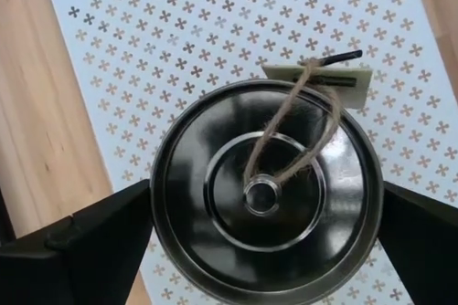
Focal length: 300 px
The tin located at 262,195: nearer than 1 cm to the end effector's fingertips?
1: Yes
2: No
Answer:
2
